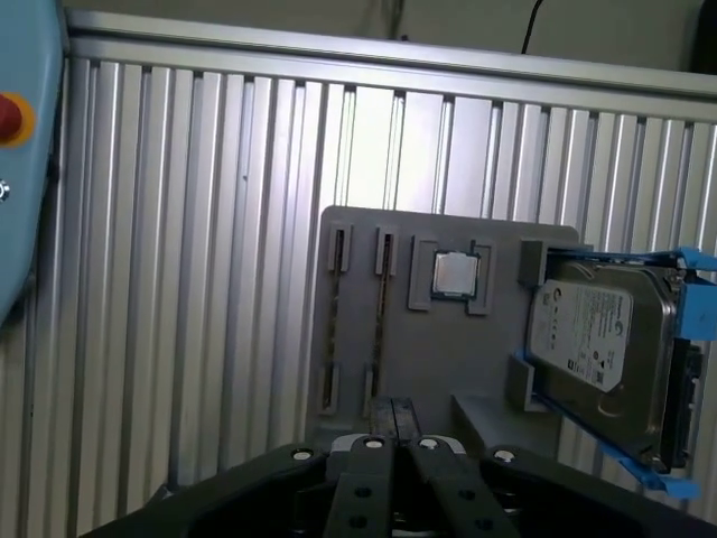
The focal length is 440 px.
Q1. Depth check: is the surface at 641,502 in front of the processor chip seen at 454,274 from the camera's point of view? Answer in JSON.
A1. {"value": true}

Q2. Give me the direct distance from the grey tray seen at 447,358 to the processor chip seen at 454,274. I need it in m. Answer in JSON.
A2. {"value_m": 0.069}

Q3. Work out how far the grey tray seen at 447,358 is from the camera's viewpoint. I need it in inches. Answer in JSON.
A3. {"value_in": 14.0}

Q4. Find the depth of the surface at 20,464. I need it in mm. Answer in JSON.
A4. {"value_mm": 358}

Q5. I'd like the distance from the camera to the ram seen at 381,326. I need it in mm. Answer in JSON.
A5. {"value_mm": 350}

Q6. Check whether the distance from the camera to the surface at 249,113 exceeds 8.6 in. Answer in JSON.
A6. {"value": true}

